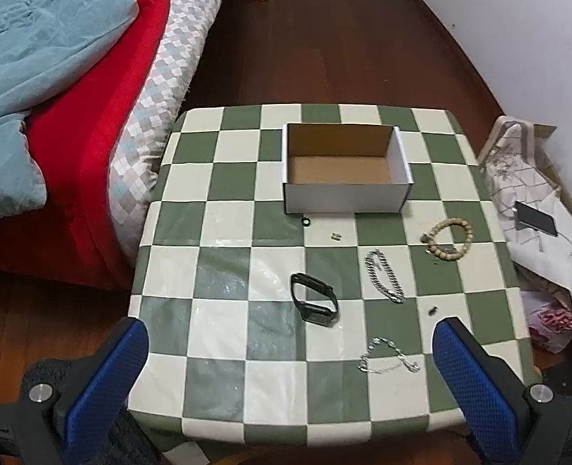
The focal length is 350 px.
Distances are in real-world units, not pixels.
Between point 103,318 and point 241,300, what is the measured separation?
2.165 feet

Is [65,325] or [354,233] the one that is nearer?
[354,233]

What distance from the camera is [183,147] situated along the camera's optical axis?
0.600m

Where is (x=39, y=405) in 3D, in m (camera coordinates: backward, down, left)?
(-0.061, 0.043, 0.060)

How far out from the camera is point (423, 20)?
1796 mm

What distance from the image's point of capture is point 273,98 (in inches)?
52.87

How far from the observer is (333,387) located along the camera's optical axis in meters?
0.394

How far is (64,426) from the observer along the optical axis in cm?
5.9

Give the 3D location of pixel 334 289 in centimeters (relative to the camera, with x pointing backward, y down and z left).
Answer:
(-46.1, 7.6, -6.5)

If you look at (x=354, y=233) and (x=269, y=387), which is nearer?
(x=269, y=387)

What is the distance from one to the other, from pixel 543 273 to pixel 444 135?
1.435 ft

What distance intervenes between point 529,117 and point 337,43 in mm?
1020

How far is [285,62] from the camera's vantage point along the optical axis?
4.881 feet

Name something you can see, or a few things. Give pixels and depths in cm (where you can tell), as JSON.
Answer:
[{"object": "black ring", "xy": [306, 221]}, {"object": "wooden bead bracelet", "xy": [449, 238]}, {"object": "black band", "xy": [313, 300]}, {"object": "bed", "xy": [59, 105], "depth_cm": 60.1}, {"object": "thick silver chain", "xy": [384, 276]}, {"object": "green-and-white checkered table", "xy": [228, 365], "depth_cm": 41.0}]

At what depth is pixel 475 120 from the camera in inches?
51.01

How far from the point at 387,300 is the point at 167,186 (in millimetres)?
388

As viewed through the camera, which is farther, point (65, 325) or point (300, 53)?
point (300, 53)

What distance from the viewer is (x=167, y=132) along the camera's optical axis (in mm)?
678
